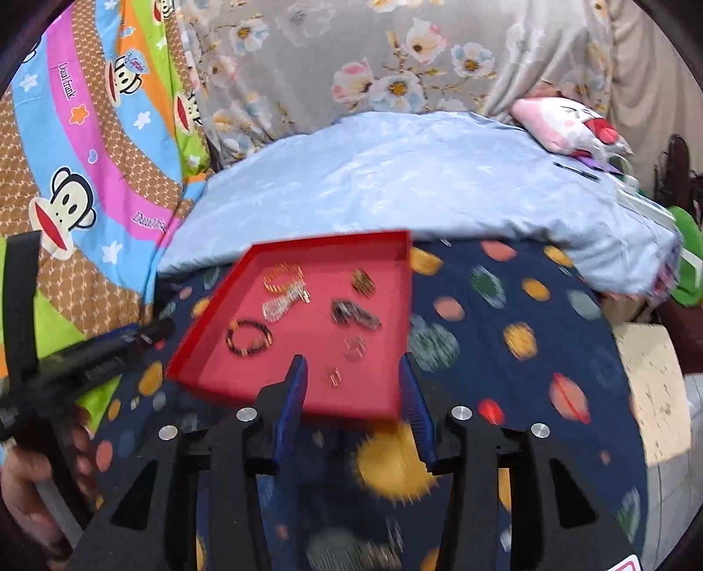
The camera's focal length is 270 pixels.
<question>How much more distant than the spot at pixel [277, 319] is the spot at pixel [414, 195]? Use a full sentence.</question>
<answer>Behind the spot at pixel [277, 319], at a greater camera distance, sits the spot at pixel [414, 195], by 4.4 inches.</answer>
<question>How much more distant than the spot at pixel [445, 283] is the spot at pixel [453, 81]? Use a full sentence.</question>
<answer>Behind the spot at pixel [445, 283], at a greater camera distance, sits the spot at pixel [453, 81], by 16.4 inches.</answer>
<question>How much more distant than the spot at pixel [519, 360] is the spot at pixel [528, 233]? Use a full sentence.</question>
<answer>Behind the spot at pixel [519, 360], at a greater camera distance, sits the spot at pixel [528, 233], by 4.5 inches.</answer>
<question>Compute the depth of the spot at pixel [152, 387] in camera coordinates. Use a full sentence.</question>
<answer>The image puts the spot at pixel [152, 387] at a depth of 11.2 inches.</answer>
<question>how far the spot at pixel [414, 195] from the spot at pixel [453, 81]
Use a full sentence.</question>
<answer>Measured point to point, the spot at pixel [414, 195] and the spot at pixel [453, 81] are 29.7 inches apart.</answer>
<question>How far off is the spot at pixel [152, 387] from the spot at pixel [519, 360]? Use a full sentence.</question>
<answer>The distance of the spot at pixel [519, 360] from the spot at pixel [152, 387] is about 17.5 inches.</answer>
